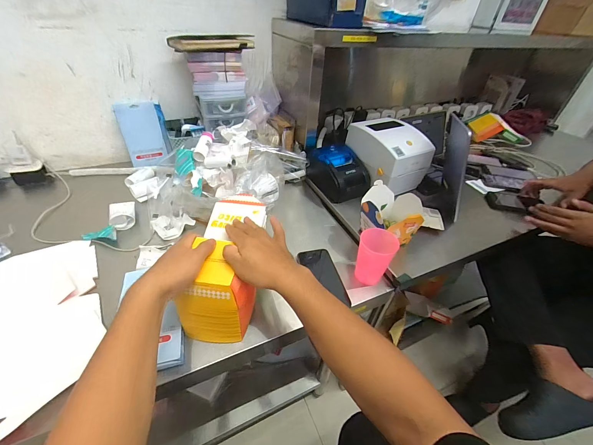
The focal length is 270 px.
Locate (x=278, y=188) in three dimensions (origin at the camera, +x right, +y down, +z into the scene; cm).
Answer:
(-5.0, -9.4, 74.4)

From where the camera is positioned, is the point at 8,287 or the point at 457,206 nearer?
the point at 8,287

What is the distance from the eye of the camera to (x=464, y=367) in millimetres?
1136

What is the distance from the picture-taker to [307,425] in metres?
1.049

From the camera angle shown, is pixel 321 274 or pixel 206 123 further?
pixel 206 123

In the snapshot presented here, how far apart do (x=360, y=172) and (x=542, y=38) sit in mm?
1140

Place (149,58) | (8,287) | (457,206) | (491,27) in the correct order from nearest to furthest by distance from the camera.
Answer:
1. (8,287)
2. (457,206)
3. (149,58)
4. (491,27)

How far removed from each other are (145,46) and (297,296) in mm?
873

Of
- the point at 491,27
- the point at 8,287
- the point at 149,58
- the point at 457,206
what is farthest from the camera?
the point at 491,27

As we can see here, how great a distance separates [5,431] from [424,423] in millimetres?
545

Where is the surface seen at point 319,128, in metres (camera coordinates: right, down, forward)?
(0.098, -0.395, 1.123)

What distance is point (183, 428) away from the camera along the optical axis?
924 mm

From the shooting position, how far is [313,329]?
1.179ft

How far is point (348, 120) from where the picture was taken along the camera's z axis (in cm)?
112.1

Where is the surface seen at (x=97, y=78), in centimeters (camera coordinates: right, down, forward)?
(-59.1, -42.6, 79.1)

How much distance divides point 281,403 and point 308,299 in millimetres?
952

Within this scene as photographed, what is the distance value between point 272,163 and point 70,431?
61.8 cm

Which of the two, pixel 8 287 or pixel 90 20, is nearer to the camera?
pixel 8 287

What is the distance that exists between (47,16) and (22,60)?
0.140m

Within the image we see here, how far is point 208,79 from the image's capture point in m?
0.769

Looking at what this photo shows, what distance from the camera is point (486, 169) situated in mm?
940

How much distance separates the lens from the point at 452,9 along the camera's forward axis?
3.779ft

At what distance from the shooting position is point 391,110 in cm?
123.3
